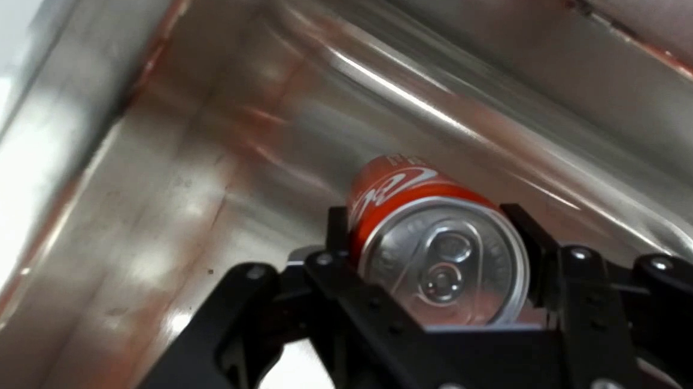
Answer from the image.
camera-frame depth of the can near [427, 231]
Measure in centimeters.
14.6 centimeters
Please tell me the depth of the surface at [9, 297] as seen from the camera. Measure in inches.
5.2 inches
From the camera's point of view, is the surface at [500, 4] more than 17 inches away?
Nope
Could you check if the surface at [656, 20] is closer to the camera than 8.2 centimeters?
Nope
